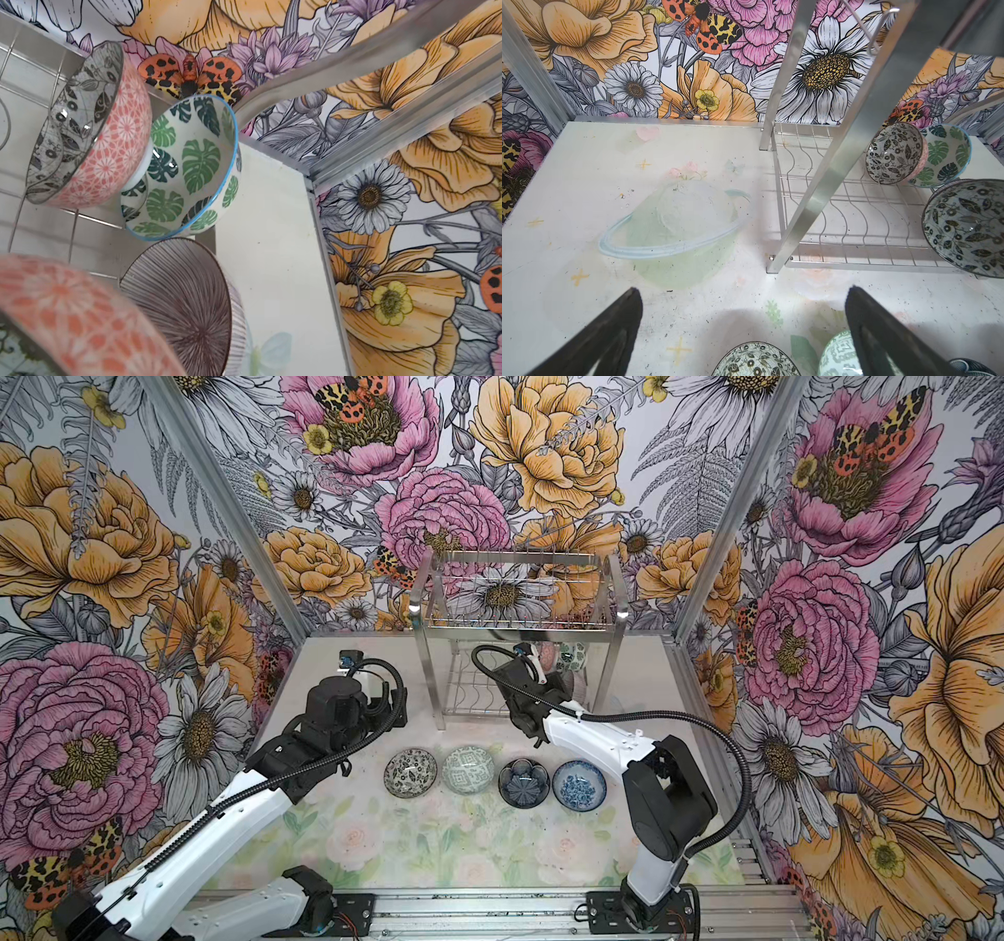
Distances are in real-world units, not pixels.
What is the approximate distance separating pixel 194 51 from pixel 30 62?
0.21 meters

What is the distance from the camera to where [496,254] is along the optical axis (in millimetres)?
451

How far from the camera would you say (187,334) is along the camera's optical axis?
21.9 centimetres

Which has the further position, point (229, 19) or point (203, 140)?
point (229, 19)

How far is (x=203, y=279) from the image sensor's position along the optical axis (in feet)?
0.66

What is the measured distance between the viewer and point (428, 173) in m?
0.54

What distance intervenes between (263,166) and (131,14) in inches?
10.38

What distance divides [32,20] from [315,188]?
519mm

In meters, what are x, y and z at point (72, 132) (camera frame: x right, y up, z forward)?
(-0.152, 0.044, 0.251)

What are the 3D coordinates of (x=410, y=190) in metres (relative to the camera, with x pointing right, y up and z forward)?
(0.241, -0.008, 0.549)

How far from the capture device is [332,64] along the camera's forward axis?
0.23 meters

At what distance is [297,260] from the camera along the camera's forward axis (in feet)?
1.52

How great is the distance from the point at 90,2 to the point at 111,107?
0.24 meters

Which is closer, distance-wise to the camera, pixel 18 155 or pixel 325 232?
pixel 18 155

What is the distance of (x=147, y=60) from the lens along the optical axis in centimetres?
41.0

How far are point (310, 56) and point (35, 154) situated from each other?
35.8cm

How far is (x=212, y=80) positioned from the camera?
45.7cm

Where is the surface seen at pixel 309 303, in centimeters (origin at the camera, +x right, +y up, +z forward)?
(7.7, -14.9, 44.0)

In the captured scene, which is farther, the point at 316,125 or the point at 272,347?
the point at 316,125

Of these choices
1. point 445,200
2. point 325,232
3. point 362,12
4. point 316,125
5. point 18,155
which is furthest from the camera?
point 325,232

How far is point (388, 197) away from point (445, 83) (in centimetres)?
16.8

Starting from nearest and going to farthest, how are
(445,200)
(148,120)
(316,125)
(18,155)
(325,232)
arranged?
(148,120), (18,155), (445,200), (316,125), (325,232)

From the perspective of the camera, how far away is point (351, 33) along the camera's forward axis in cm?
44.1
